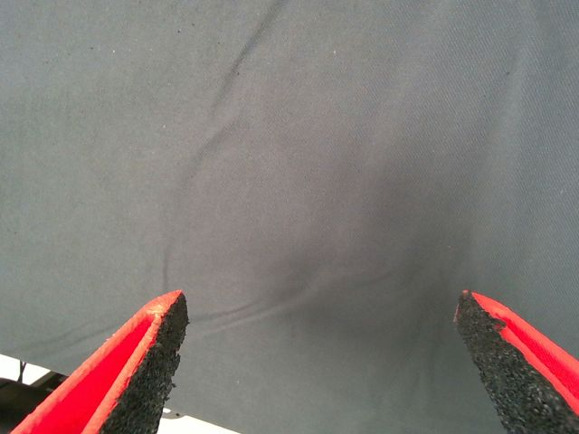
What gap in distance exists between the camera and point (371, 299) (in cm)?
19.4

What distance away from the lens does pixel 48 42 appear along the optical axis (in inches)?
6.51

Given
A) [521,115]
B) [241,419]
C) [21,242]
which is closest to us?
[521,115]

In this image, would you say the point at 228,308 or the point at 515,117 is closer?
the point at 515,117

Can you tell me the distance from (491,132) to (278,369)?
17.4 centimetres

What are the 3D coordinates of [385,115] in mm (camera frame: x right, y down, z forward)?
(45, -52, 168)

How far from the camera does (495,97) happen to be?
16.3 centimetres

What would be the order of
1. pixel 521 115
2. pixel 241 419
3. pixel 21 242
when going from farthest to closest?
pixel 241 419 > pixel 21 242 > pixel 521 115

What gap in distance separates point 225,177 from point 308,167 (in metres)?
0.043

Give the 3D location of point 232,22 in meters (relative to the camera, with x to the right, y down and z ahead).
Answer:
(-0.028, -0.093, 0.160)

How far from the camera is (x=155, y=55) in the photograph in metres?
0.165

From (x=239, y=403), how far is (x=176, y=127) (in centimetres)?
16.9

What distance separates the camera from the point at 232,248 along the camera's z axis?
190 millimetres

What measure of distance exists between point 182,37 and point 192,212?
85mm

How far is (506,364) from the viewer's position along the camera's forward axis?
0.075 metres

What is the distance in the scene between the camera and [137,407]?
0.067 metres

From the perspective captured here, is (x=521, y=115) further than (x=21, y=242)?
No

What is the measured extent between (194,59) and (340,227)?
11.0 cm

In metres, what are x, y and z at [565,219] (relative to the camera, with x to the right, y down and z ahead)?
(0.141, -0.002, 0.177)

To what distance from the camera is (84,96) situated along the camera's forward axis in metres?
0.171

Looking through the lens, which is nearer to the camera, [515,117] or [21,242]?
[515,117]

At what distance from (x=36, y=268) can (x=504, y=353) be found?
0.229 m

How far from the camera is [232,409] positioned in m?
0.219
